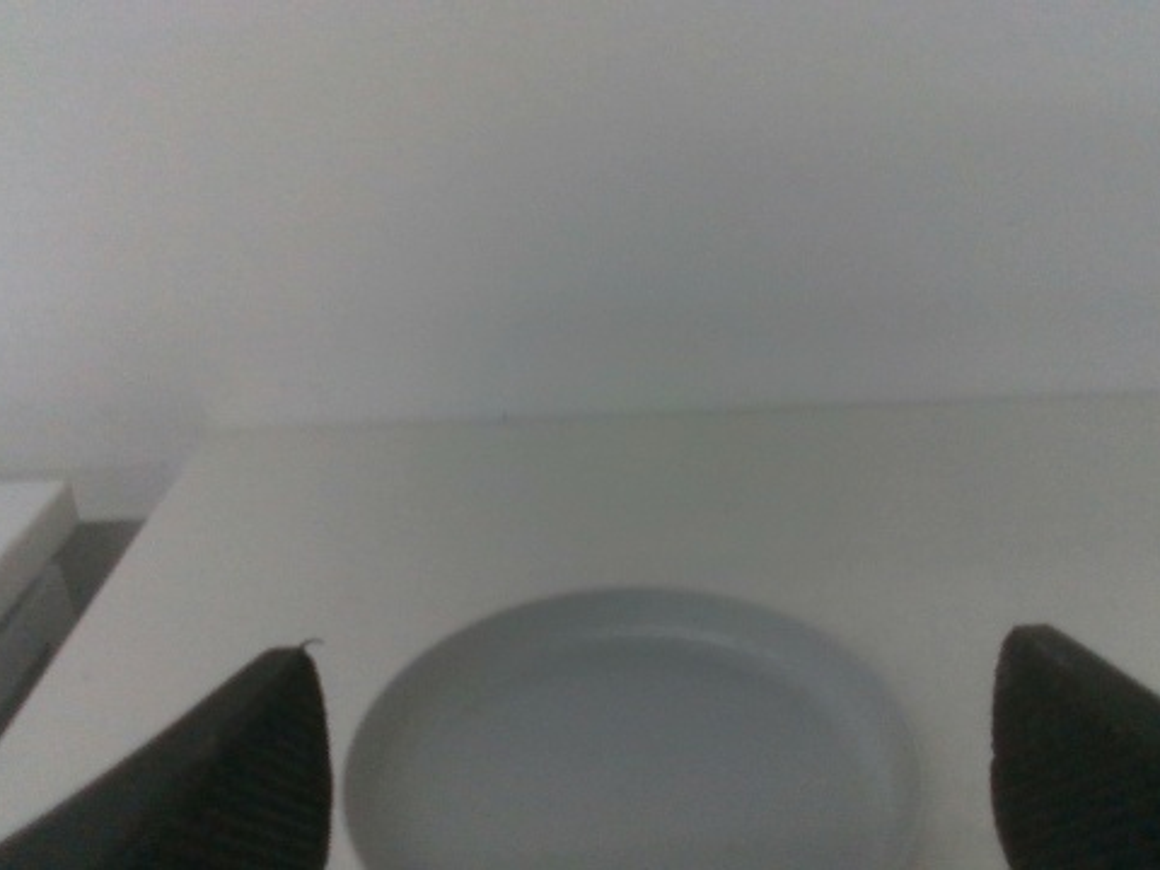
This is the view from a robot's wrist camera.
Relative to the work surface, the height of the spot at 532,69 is 203 mm.
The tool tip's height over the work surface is 196 mm.
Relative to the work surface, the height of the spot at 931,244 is 99 mm.
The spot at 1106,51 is 203 mm above the work surface.
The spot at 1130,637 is 0 mm above the work surface.
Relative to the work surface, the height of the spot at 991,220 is 112 mm.
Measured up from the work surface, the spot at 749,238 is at 108 mm.
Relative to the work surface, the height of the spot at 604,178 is 145 mm.
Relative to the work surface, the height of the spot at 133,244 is 117 mm.
